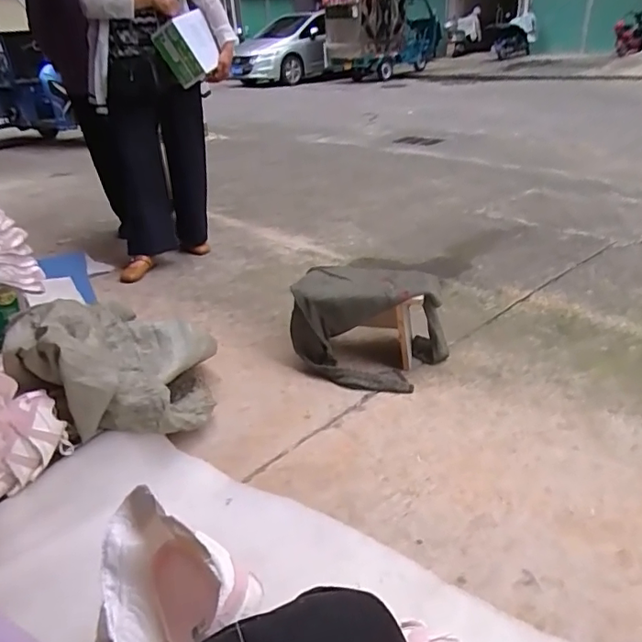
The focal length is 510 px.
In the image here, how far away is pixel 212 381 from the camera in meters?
1.370

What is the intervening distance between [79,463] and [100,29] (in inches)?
58.54

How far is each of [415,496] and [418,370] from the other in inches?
19.25

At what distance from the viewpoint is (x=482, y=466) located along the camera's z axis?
109.4 cm

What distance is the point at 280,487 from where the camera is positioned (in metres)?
1.077

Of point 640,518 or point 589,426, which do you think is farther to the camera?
point 589,426

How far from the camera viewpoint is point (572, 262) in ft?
7.119

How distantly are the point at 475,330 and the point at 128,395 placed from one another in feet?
3.560

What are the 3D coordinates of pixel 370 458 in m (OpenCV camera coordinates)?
(0.110, 0.303, 1.129)

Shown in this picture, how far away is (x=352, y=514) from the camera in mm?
995

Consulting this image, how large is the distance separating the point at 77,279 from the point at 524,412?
1711mm

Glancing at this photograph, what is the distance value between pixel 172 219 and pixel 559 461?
227.7 centimetres

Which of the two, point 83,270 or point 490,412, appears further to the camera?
point 83,270

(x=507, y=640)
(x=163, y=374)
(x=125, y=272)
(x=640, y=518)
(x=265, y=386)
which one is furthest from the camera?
(x=125, y=272)

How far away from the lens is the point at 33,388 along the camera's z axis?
1062mm

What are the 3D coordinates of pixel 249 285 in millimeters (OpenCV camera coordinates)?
(-287, -141, 2037)

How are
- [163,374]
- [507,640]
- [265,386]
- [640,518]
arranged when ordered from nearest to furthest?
[507,640] < [640,518] < [163,374] < [265,386]

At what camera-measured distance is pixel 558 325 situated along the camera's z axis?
167.1 centimetres

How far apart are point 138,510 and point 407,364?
102.5cm

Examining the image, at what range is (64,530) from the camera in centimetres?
98.9

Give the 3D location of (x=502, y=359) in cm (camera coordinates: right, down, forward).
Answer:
(52.8, 11.1, 149.1)

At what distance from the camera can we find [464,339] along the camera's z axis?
5.261 feet
